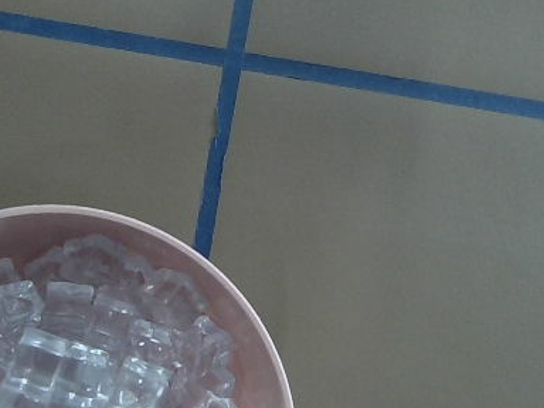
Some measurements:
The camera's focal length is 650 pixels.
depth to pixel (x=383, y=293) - 37.4 cm
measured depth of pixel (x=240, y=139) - 36.8 cm
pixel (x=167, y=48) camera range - 36.5 cm
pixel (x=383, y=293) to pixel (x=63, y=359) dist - 17.9 cm
